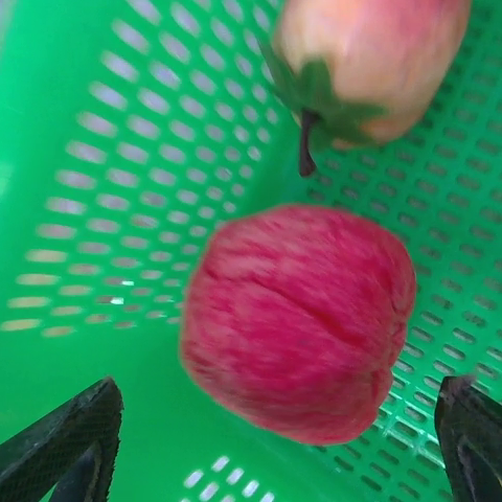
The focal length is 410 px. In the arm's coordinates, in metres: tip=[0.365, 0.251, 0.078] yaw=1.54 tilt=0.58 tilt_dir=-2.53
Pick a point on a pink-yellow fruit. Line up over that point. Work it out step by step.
Pink-yellow fruit: pixel (375, 58)
Going straight down, the gripper lands at: (292, 388)
Error right in the image: about 0.022 m
Error up in the image: about 0.080 m
Image right, in the arm's axes = (cos(yaw), sin(yaw)) = (cos(1.54), sin(1.54)) = (0.031, 1.000)
Image up, in the arm's axes = (-sin(yaw), cos(yaw)) = (-1.000, 0.031)
Move = error right * image right + error up * image up = 0.022 * (0.031, 1.000) + 0.080 * (-1.000, 0.031) = (-0.079, 0.024) m
Goal = tip + move = (0.365, 0.251) + (-0.079, 0.024) = (0.286, 0.275) m
Length of the move = sqrt((-0.079)^2 + 0.024^2) = 0.083 m
Lined up before moving (within 0.02 m)? 0.083 >= 0.02, so no
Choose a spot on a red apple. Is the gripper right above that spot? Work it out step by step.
Red apple: pixel (297, 319)
Going straight down, the gripper lands at: (292, 388)
Error right in the image: about 0.001 m
Error up in the image: about 0.018 m
Image right, in the arm's axes = (cos(yaw), sin(yaw)) = (cos(1.54), sin(1.54)) = (0.031, 1.000)
Image up, in the arm's axes = (-sin(yaw), cos(yaw)) = (-1.000, 0.031)
Move = error right * image right + error up * image up = 0.001 * (0.031, 1.000) + 0.018 * (-1.000, 0.031) = (-0.018, 0.002) m
Goal = tip + move = (0.365, 0.251) + (-0.018, 0.002) = (0.347, 0.253) m
Length of the move = sqrt((-0.018)^2 + 0.002^2) = 0.018 m
Lined up (within 0.02 m)? 0.018 < 0.02, so yes
